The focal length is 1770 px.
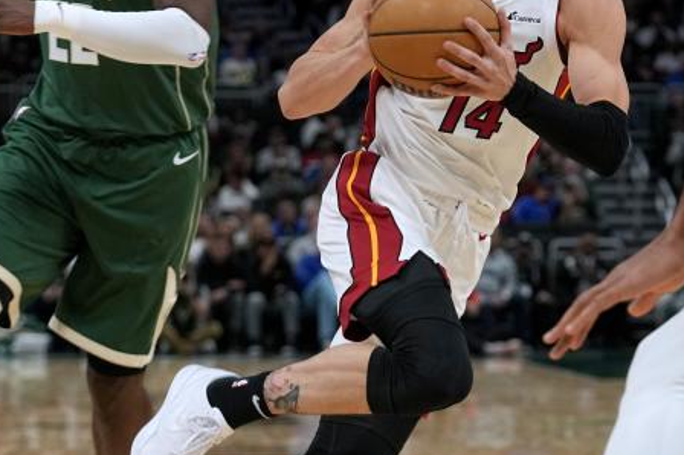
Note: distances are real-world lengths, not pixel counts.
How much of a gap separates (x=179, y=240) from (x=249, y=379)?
101 centimetres

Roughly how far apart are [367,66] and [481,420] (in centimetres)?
680

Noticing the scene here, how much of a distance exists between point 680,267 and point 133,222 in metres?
2.60

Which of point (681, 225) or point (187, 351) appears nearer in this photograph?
point (681, 225)

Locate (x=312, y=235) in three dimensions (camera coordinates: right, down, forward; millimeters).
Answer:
(-294, 83, 17584)

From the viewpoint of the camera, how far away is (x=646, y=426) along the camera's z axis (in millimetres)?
2848

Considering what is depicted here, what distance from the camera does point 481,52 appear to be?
12.4 ft

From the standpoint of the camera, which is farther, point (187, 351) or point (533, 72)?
point (187, 351)

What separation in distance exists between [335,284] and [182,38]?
803 millimetres

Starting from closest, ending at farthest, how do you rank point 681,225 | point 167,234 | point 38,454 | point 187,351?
point 681,225 < point 167,234 < point 38,454 < point 187,351

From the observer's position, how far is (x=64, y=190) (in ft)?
16.9

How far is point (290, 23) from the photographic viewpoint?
25910 mm

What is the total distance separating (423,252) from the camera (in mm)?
4412

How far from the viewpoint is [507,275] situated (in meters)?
17.9

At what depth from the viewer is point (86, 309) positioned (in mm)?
5237

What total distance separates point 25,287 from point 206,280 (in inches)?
491

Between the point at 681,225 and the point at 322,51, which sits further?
the point at 322,51

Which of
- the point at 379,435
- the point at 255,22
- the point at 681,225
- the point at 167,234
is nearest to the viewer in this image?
the point at 681,225

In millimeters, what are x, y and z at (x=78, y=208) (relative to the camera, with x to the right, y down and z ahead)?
(-758, -56, 5135)

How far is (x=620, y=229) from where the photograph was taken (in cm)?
2120

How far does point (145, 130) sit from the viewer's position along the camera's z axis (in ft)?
17.1

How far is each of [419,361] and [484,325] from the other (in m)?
13.8

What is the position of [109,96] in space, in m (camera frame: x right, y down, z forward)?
(-0.67, -0.38, 5.15)
